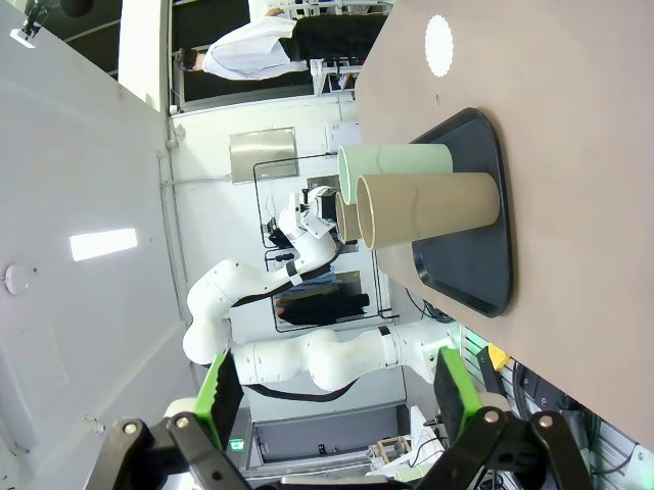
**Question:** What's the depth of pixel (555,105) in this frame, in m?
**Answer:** 0.272 m.

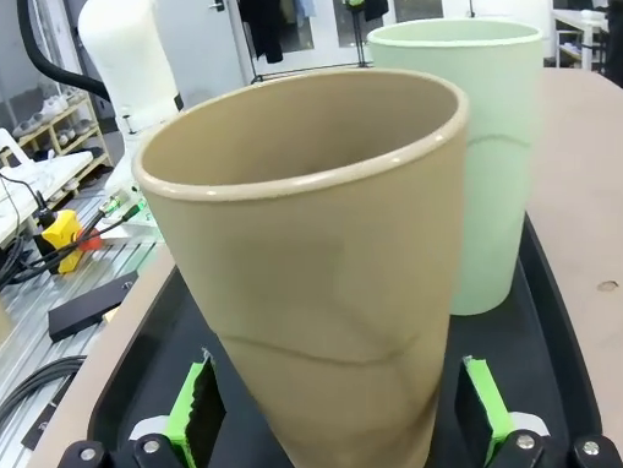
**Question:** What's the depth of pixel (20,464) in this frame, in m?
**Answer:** 0.346 m.

